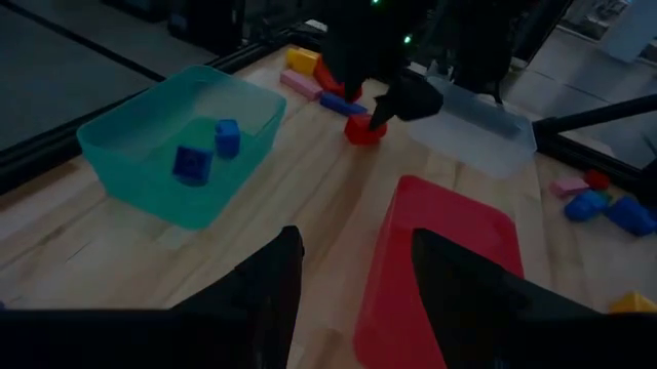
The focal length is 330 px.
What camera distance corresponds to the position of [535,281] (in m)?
0.38

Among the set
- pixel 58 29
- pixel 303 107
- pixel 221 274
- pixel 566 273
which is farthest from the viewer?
pixel 58 29

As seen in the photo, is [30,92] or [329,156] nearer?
[329,156]

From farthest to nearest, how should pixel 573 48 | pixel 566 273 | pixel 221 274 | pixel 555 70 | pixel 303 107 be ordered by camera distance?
pixel 573 48, pixel 555 70, pixel 303 107, pixel 566 273, pixel 221 274

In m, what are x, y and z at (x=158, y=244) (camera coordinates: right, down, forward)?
(-0.153, 0.050, 0.293)

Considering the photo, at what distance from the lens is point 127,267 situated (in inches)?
10.70

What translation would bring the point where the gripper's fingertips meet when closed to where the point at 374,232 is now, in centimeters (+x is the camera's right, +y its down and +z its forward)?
(3.8, 3.1, 26.2)

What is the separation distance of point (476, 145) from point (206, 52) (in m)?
2.32

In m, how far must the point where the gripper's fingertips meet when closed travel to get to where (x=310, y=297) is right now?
0.20

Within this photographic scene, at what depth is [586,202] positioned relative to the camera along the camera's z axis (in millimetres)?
487

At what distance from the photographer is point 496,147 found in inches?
19.57

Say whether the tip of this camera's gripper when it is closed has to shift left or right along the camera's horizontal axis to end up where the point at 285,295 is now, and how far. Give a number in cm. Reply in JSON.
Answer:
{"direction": "left", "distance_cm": 2.1}

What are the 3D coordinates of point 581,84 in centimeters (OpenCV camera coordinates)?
(282.7, -116.4, 370.7)

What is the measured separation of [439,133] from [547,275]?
24.4 cm

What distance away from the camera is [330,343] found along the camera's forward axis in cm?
27.1

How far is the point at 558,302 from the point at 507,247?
29.6 centimetres

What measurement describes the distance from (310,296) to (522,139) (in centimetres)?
44.0

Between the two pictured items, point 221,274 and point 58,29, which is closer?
point 221,274

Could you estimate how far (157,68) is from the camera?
2053 millimetres

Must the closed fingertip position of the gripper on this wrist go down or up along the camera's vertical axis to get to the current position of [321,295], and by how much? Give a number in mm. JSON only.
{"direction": "down", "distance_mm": 79}

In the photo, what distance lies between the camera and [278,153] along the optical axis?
42.5 cm

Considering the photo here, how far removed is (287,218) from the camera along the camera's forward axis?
35.3cm

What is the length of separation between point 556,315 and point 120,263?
306mm

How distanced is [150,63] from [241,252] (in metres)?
2.22

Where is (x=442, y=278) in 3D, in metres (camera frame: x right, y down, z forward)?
(0.028, 0.023, 0.084)

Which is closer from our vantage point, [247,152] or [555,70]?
[247,152]

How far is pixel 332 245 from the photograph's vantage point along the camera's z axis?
343 mm
